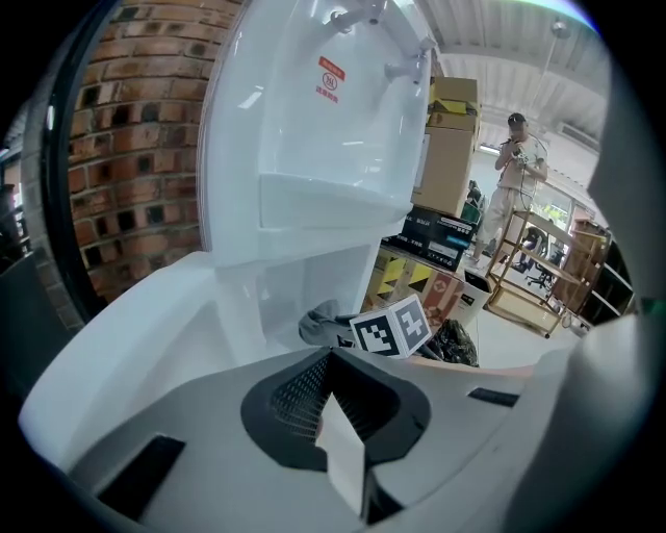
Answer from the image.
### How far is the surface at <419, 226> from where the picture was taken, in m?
0.445

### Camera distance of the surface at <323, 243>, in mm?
127

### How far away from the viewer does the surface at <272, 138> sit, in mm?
90

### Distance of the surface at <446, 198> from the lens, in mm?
330

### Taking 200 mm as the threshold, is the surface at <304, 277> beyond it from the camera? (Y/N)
Y

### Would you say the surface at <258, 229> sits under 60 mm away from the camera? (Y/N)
N

